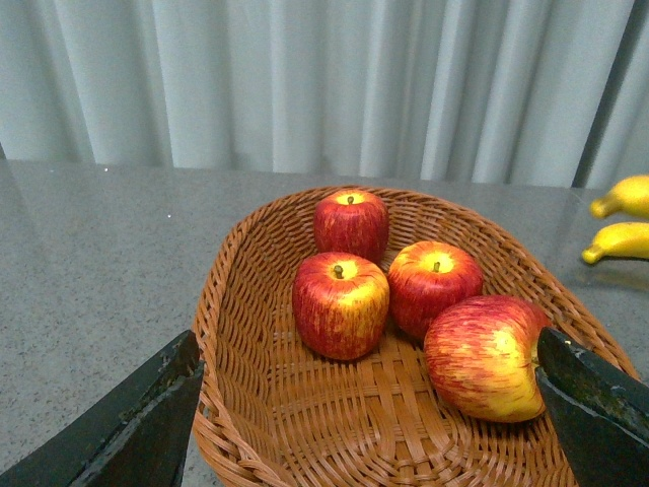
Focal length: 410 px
the large banana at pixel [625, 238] is the destination; in depth from the camera, the red apple at pixel [341, 289] goes farther
In this photo, the way the large banana must go, left or right, to reach the red-yellow apple at pixel [481, 342] is left.
In this photo, the way the red apple at pixel [341, 289] must go, left or right, to reach the red-yellow apple at pixel [481, 342] is right.
the on-screen vertical direction for getting the large banana to the red-yellow apple at pixel [481, 342] is down
The depth of the red-yellow apple at pixel [481, 342] relative to the large banana, from the camera's perspective: closer.
